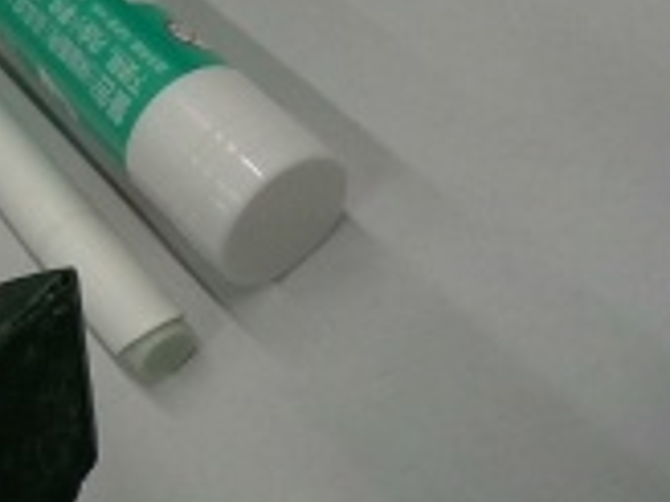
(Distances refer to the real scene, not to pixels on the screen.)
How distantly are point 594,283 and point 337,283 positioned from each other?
0.138ft

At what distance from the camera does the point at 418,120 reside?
0.159 m

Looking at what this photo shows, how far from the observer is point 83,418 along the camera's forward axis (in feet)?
0.301

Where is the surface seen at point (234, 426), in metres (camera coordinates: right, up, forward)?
(-0.015, -0.027, 0.140)

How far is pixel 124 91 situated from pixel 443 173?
5.4 centimetres

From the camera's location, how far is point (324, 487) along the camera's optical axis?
0.437 ft

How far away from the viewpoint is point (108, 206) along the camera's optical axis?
163 mm

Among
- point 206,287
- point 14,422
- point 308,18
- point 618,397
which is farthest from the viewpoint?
point 308,18

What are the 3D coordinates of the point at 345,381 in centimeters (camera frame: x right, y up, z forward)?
(0.2, -2.1, 14.0)

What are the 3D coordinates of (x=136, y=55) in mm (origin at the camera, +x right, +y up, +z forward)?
(-31, 31, 145)

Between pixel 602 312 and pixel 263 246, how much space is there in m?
0.054

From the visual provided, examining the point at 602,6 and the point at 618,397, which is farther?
the point at 602,6

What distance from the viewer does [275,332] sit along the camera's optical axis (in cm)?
14.6

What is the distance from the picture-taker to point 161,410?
144 millimetres

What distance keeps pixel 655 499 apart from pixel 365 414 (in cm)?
4.4

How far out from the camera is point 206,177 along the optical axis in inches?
5.32

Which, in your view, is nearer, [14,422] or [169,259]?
[14,422]

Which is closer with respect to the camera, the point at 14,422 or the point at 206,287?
the point at 14,422

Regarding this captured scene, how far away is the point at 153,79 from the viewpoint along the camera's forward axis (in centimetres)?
14.2

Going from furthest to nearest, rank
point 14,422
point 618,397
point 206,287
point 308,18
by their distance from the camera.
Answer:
point 308,18
point 206,287
point 618,397
point 14,422

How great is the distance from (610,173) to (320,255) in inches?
2.02

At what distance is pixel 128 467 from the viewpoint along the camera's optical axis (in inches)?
5.53

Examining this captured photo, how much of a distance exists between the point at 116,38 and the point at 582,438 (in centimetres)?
9.7
